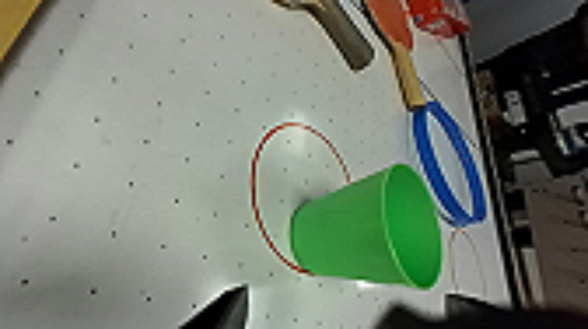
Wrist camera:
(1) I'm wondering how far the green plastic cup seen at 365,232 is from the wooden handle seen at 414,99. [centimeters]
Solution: 32.4 centimeters.
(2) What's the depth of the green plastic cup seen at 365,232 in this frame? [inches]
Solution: 7.1 inches.
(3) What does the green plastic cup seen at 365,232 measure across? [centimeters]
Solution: 5.8 centimeters.
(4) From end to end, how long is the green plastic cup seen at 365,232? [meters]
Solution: 0.102 meters.
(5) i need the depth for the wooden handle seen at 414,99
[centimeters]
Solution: 44.7 centimeters.
